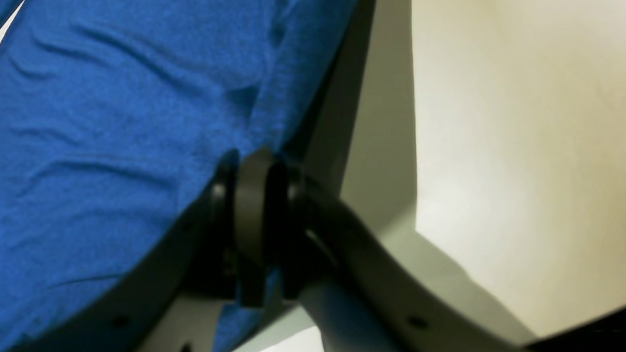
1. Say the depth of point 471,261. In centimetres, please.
about 14.1 cm
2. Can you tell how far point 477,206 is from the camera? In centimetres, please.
about 14.6 cm
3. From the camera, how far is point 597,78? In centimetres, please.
about 13.7 cm
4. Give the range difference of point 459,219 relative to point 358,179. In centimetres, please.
about -2.6 cm
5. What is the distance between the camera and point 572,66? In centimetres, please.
about 14.3 cm
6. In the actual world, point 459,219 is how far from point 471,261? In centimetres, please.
about 1.7 cm
